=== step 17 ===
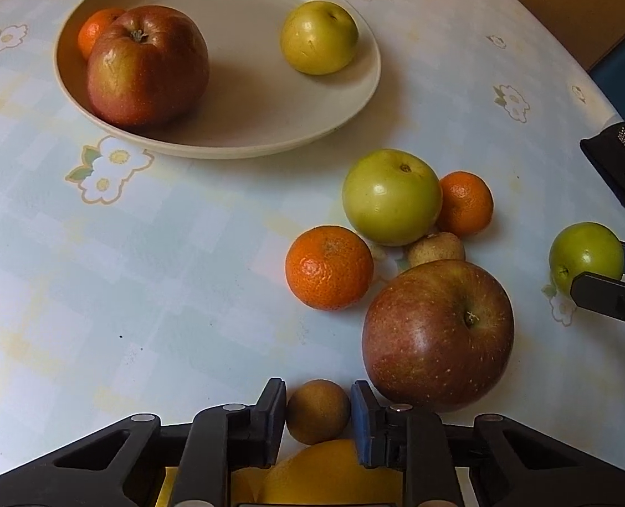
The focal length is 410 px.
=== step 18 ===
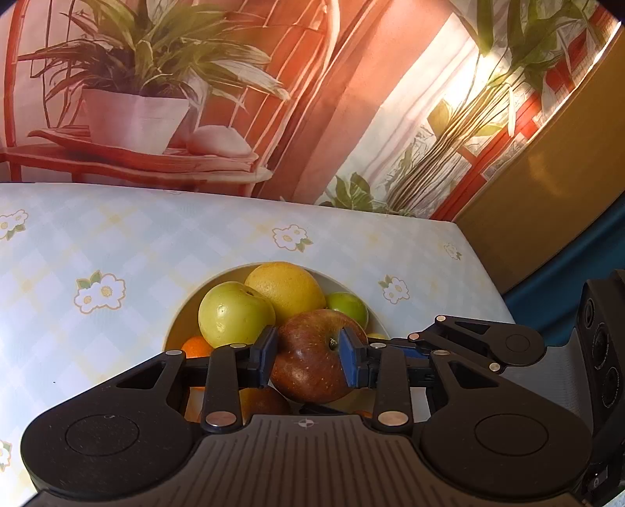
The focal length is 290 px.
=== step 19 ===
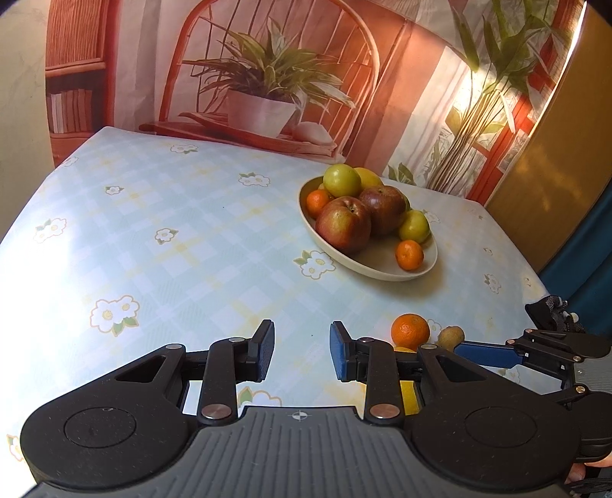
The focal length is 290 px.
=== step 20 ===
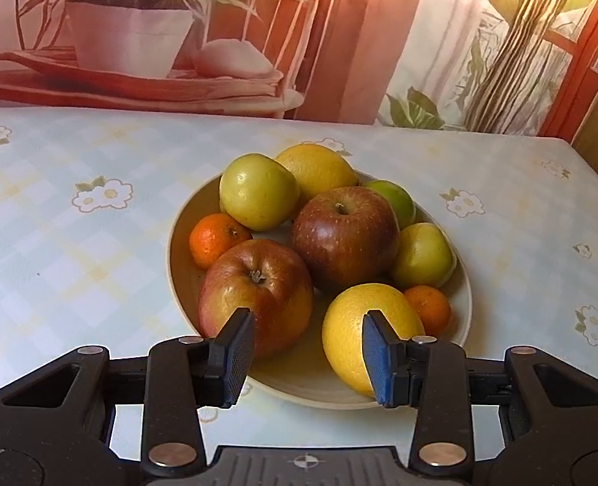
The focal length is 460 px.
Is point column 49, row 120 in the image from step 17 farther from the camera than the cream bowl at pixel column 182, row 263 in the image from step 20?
No

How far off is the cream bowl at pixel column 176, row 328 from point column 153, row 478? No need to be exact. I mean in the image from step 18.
151 mm

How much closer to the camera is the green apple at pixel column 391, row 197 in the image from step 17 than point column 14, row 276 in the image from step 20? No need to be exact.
67 mm

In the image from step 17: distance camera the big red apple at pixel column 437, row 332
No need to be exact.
140 mm

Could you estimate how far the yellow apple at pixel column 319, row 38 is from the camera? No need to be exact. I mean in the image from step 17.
211 mm

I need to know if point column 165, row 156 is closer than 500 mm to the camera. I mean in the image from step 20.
Yes

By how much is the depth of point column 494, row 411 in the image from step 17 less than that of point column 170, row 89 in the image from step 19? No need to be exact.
259 mm

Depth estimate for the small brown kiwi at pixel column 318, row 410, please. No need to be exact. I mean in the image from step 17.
141 mm

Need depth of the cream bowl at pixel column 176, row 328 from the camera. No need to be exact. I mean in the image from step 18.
178 mm

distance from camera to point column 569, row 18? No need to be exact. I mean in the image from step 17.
589 mm

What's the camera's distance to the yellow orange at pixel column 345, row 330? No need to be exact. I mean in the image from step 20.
224 mm

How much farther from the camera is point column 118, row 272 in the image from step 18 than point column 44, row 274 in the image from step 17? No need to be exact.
44 mm

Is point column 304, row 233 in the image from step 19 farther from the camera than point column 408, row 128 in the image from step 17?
Yes

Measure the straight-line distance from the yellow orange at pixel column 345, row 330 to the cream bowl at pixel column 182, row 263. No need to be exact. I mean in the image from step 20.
102 mm

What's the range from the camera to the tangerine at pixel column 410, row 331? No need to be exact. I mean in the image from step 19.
241 mm

